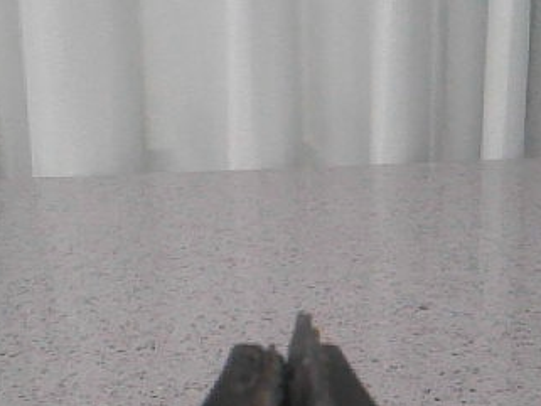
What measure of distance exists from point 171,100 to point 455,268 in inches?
14.14

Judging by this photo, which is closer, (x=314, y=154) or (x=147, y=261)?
(x=147, y=261)

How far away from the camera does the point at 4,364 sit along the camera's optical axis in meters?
0.389

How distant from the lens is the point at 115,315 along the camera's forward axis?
0.439 metres

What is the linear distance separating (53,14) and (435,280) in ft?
1.386

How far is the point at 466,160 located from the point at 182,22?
0.947 ft

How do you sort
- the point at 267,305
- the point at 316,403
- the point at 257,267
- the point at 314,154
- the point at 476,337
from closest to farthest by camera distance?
the point at 316,403
the point at 476,337
the point at 267,305
the point at 257,267
the point at 314,154

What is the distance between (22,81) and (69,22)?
0.072 metres

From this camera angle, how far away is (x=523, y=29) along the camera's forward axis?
0.734 m

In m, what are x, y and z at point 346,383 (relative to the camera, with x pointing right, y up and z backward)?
(0.010, -0.023, -0.106)

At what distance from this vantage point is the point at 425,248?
1.720 feet

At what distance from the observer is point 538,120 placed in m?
0.772

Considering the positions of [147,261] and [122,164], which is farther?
[122,164]

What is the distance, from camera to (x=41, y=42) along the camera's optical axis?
72.0 cm

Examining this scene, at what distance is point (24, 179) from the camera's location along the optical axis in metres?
0.754

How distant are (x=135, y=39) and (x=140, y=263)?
0.291 meters

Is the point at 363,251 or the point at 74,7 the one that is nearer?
the point at 363,251

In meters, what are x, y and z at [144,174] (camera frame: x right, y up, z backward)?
(-0.116, 0.026, -0.760)

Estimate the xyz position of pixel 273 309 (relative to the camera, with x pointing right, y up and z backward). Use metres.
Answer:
(0.002, -0.056, -0.438)

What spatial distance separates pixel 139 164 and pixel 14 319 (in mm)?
340

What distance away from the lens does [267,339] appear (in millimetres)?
402

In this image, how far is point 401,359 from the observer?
37.6 centimetres

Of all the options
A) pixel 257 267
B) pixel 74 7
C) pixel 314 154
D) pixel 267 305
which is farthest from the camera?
pixel 314 154
